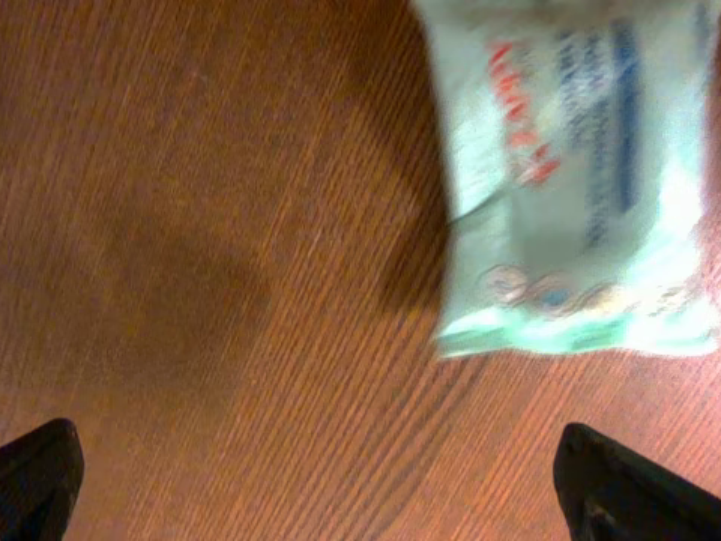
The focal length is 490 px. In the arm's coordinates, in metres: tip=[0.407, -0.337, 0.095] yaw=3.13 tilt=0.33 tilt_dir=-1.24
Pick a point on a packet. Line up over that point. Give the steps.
Packet: pixel (571, 77)
Where the gripper would land: (345, 327)
Offset right in the image ≈ 0.065 m
Offset up in the image ≈ 0.084 m
Image right, in the arm's axes = (cos(yaw), sin(yaw)) = (cos(3.13), sin(3.13)) = (-1.000, 0.012)
Image up, in the arm's axes = (-sin(yaw), cos(yaw)) = (-0.012, -1.000)
Move = offset right · image right + offset up · image up = 0.065 · (-1.000, 0.012) + 0.084 · (-0.012, -1.000) = (-0.066, -0.083) m
Target = tip + move = (0.407, -0.337) + (-0.066, -0.083) = (0.341, -0.420) m
Distance to move = √((-0.066)² + (-0.083)²) = 0.106 m
Lined up before moving (within 0.02 m)? 0.106 ≥ 0.02, so no
